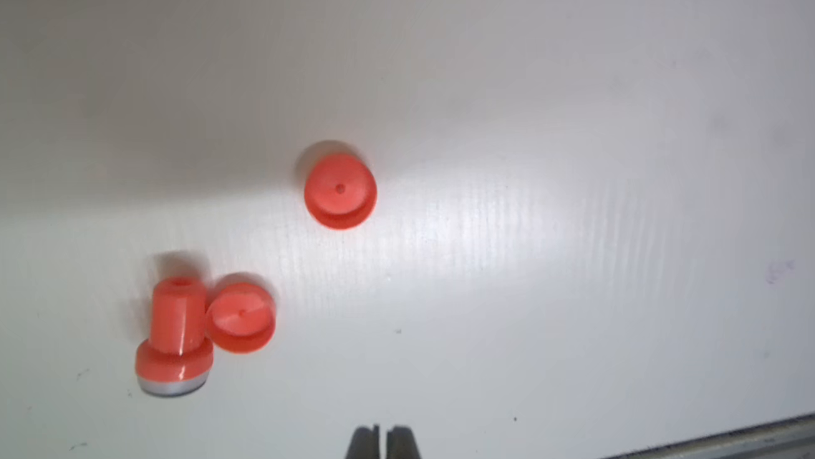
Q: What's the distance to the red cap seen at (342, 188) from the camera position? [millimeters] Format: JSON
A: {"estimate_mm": 156}
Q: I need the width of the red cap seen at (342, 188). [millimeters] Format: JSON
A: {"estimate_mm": 26}
